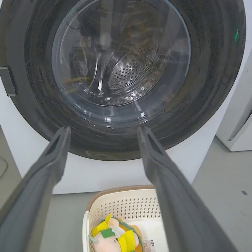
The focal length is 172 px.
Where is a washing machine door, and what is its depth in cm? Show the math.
Pixel: (211, 69)
Edges: (11, 80), (234, 80)
Apparent span = 234 - 11 = 223 px
Physical span ≈ 46.9 cm
Distance = focal length × physical span / apparent span = 172 × 46.9 / 223 = 36.2 cm
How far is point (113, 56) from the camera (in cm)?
41.1
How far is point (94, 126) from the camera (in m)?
0.460
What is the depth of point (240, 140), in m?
0.770
